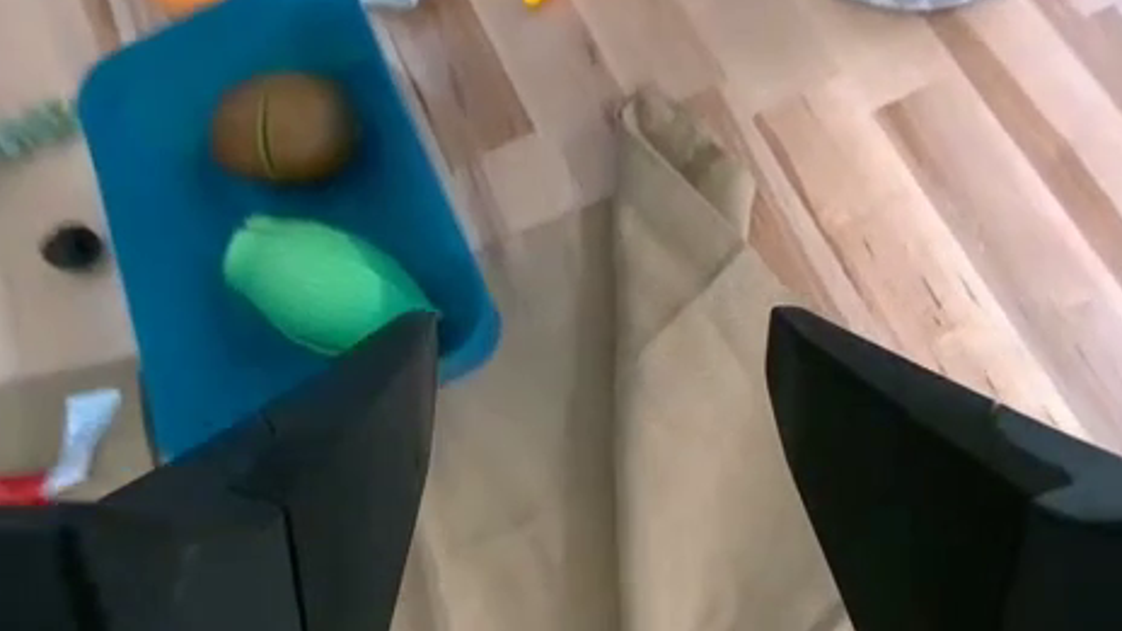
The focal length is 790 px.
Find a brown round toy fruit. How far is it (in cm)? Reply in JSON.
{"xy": [284, 124], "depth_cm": 32.9}
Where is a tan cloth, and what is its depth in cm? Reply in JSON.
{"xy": [615, 528], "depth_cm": 30.3}
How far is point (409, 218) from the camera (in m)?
0.349
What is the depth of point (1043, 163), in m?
0.326
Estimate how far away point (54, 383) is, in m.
0.359
